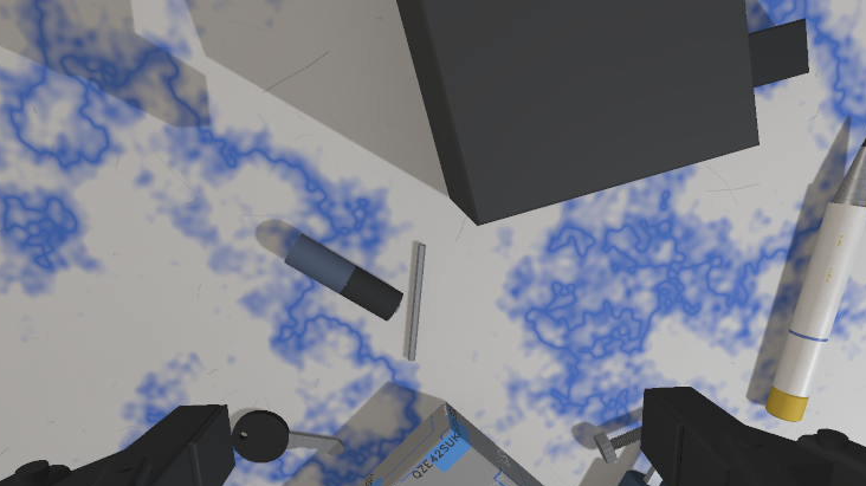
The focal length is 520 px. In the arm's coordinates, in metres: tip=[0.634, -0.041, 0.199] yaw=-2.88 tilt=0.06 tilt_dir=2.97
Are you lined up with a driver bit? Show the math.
Driver bit: at (417, 302)
Spot straight below the gripper: (419, 291)
Gap right in the picture ≈ -0.001 m
Gap up in the picture ≈ -0.005 m
Picture right, in the arm's axes = (cos(yaw), sin(yaw)) = (cos(-2.88), sin(-2.88)) = (-0.966, -0.259)
Picture up, in the arm's axes = (-sin(yaw), cos(yaw)) = (0.259, -0.966)
Move = gap right × picture right + gap up × picture up = -0.001 × (-0.966, -0.259) + (-0.005) × (0.259, -0.966) = (0.000, 0.005) m
Goal = tip + move = (0.634, -0.041) + (0.000, 0.005) = (0.634, -0.036) m
Distance to move = √(0.000² + 0.005²) = 0.005 m
Lined up (within 0.02 m)? 0.005 < 0.02, so yes
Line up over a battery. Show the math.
Battery: at (343, 277)
Spot straight below the gripper: (419, 291)
Gap right in the picture ≈ -0.031 m
Gap up in the picture ≈ 0.010 m
Picture right, in the arm's axes = (cos(yaw), sin(yaw)) = (cos(-2.88), sin(-2.88)) = (-0.966, -0.259)
Picture up, in the arm's axes = (-sin(yaw), cos(yaw)) = (0.259, -0.966)
Move = gap right × picture right + gap up × picture up = -0.031 × (-0.966, -0.259) + 0.010 × (0.259, -0.966) = (0.033, -0.002) m
Goal = tip + move = (0.634, -0.041) + (0.033, -0.002) = (0.667, -0.043) m
Distance to move = √(0.033² + (-0.002)²) = 0.033 m
Lined up before moving (within 0.02 m)? 0.033 ≥ 0.02, so no
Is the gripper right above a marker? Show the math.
Marker: at (822, 289)
Spot straight below the gripper: (419, 291)
Gap right in the picture ≈ 0.183 m
Gap up in the picture ≈ -0.004 m
Picture right, in the arm's axes = (cos(yaw), sin(yaw)) = (cos(-2.88), sin(-2.88)) = (-0.966, -0.259)
Picture up, in the arm's axes = (-sin(yaw), cos(yaw)) = (0.259, -0.966)
Move = gap right × picture right + gap up × picture up = 0.183 × (-0.966, -0.259) + (-0.004) × (0.259, -0.966) = (-0.178, -0.044) m
Goal = tip + move = (0.634, -0.041) + (-0.178, -0.044) = (0.456, -0.085) m
Distance to move = √((-0.178)² + (-0.044)²) = 0.183 m
Lined up (within 0.02 m)? 0.183 ≥ 0.02, so no
